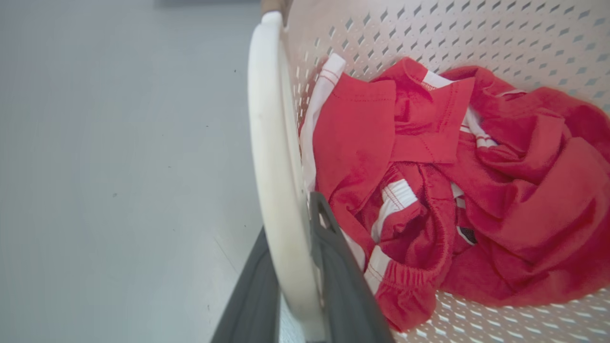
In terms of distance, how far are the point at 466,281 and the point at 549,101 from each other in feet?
0.556

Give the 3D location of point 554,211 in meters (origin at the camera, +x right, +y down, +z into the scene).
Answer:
(0.170, 0.020, 0.152)

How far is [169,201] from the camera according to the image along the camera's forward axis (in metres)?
0.206

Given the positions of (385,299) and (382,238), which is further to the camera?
(382,238)

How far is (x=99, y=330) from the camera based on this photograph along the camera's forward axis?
18.4 centimetres

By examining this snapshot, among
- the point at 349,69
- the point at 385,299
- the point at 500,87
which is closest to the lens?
the point at 385,299

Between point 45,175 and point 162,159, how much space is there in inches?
4.24

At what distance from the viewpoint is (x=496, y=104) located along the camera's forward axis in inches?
7.58

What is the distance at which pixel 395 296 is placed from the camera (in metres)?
0.152

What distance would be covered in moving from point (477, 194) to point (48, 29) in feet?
1.446

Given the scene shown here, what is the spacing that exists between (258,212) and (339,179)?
80mm

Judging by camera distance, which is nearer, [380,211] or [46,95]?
[380,211]

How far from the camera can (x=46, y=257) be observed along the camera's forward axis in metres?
0.189

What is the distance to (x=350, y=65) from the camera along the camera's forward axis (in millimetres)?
173

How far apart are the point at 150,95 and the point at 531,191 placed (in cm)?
32.3

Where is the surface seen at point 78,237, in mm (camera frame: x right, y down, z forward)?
(-194, 47, 195)

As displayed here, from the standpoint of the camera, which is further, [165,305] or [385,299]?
[165,305]

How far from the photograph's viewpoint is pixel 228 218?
0.205m

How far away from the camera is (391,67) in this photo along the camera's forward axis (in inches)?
7.20

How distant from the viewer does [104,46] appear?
22.8 centimetres

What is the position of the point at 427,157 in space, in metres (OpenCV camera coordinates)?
(0.091, -0.019, 0.175)

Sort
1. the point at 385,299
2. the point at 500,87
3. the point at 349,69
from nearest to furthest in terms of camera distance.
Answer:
the point at 385,299
the point at 349,69
the point at 500,87

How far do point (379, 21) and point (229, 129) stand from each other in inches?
5.84
